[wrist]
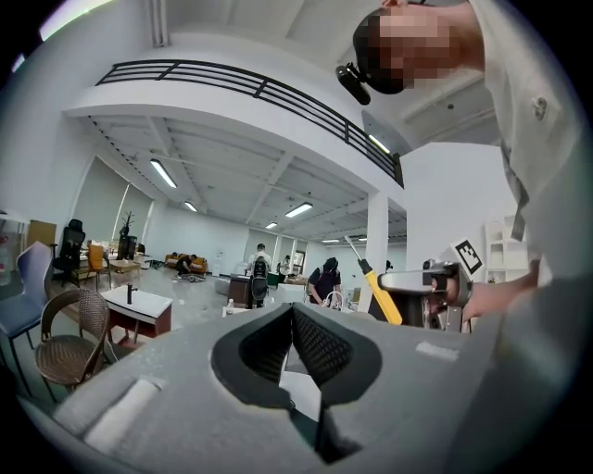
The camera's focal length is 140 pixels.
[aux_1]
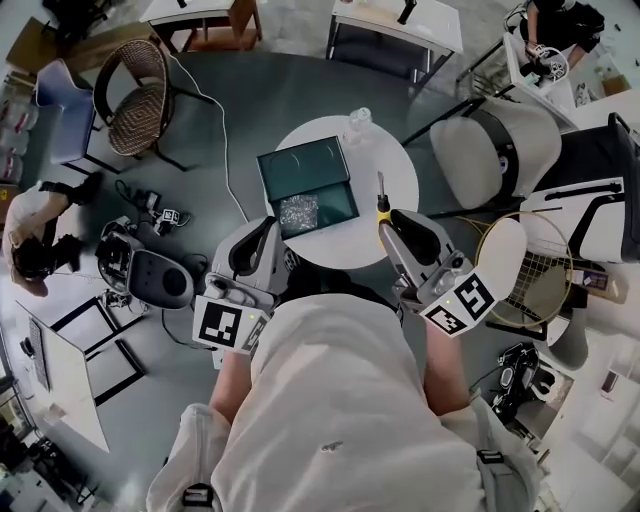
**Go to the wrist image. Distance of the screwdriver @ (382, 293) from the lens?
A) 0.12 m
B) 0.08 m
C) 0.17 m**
C

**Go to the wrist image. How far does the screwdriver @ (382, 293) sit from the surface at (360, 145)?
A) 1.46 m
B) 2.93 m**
B

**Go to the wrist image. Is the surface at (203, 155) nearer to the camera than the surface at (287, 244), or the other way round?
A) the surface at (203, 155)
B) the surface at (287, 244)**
A

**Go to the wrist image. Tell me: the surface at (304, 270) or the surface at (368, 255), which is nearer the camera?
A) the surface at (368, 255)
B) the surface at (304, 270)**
A

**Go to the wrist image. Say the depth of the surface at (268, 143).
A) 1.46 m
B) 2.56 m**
A

